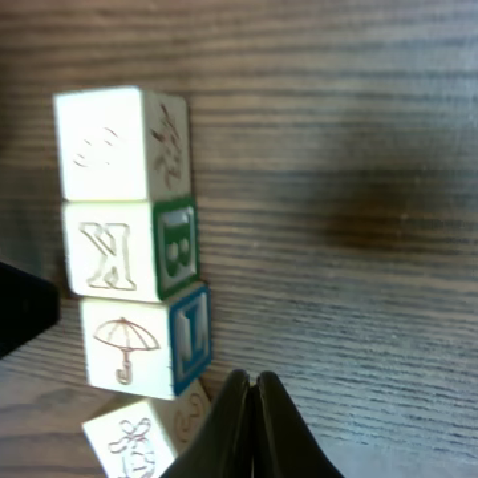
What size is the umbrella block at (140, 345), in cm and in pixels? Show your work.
Real span ≈ 3.9 cm
Opposite edges: (86, 351), (208, 338)
Span in pixels = √((208 − 86)² + (351 − 338)²) = 123 px
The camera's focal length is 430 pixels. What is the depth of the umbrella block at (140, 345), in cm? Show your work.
Distance = focal length × real span ÷ span in pixels = 430 × 3.9 ÷ 123 = 13.6 cm
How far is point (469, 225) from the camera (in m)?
0.122
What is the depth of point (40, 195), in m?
0.168
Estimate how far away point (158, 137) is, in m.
0.124
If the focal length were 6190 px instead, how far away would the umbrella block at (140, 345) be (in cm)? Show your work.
Distance = focal length × real span ÷ span in pixels = 6190 × 3.9 ÷ 123 = 196.3 cm
